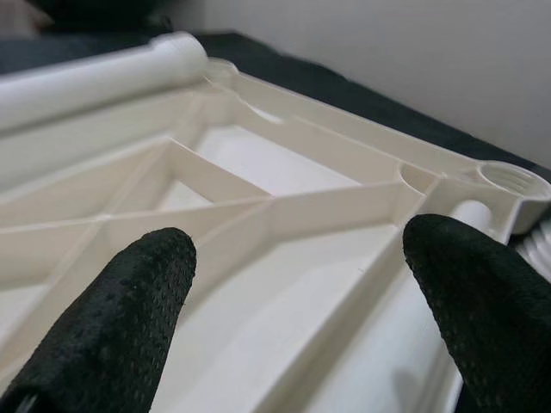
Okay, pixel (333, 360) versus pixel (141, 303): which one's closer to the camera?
pixel (141, 303)
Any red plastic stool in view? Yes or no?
no
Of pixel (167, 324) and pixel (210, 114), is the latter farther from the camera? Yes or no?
yes
